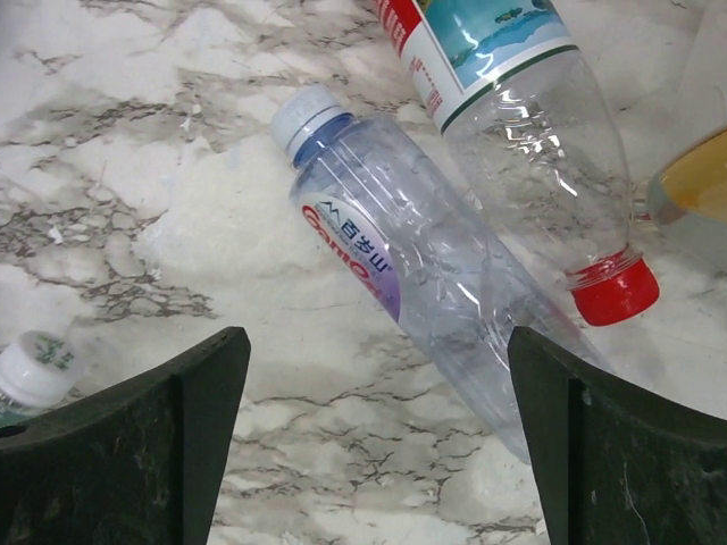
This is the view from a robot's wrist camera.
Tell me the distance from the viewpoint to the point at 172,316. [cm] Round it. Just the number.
25

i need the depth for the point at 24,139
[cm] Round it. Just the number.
26

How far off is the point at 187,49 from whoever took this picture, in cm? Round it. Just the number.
25

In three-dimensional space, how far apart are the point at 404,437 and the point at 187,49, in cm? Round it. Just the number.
22

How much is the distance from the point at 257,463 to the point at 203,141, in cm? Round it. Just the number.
16

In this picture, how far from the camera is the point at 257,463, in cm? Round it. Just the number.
24

